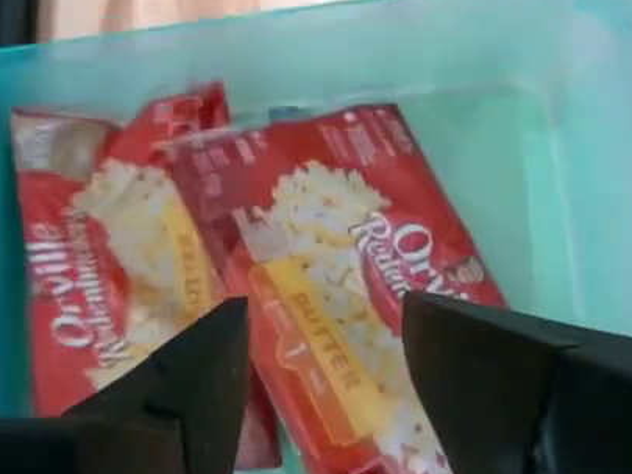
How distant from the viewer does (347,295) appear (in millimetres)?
195

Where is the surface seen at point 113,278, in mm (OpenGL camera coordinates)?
(-86, -17, -207)

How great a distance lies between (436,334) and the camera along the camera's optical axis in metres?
0.089

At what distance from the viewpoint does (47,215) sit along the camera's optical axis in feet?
0.690

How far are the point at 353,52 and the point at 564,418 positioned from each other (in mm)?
201

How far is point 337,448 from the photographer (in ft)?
0.581

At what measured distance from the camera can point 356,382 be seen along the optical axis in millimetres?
184

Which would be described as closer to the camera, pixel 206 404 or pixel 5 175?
pixel 206 404

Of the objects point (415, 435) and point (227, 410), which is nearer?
point (227, 410)

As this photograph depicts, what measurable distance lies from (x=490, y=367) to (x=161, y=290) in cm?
16.3

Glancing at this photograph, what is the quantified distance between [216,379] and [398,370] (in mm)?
119

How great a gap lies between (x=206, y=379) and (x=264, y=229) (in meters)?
0.131

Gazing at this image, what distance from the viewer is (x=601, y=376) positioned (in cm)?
6.1

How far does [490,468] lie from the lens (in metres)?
0.073

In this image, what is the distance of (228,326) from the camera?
0.290 feet

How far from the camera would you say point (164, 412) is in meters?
0.060

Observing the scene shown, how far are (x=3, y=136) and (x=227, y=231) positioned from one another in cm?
11.9

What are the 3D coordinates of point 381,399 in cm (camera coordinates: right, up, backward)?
(2.3, -5.8, -18.2)

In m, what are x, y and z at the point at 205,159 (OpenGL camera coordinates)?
(-0.047, 0.032, -0.209)

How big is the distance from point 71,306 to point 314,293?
0.102m

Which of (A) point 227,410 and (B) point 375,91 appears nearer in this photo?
(A) point 227,410
